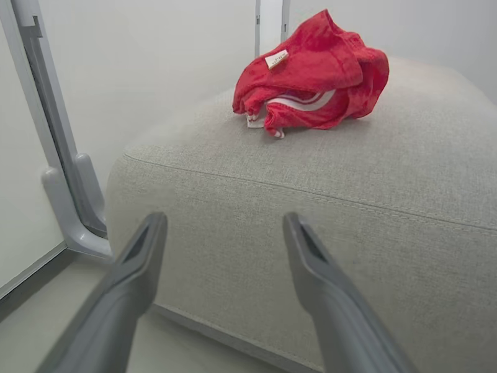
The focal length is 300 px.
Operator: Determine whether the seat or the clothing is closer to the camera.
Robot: seat
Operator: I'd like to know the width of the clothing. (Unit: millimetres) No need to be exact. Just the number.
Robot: 142
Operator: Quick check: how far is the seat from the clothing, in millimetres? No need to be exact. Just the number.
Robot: 147
